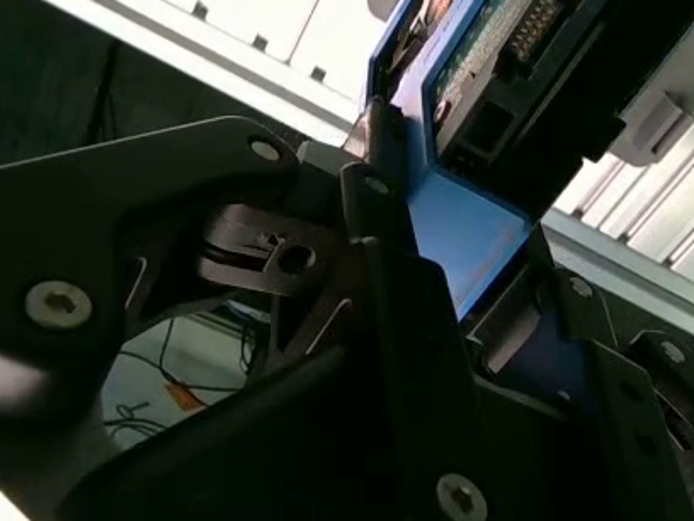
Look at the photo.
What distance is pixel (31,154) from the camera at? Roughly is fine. approximately 140 cm
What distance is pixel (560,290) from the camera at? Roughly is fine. approximately 12 cm
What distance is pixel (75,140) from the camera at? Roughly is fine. approximately 137 cm
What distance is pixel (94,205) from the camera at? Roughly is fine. approximately 9 cm
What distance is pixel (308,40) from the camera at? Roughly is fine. approximately 41 cm
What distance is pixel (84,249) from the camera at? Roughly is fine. approximately 8 cm
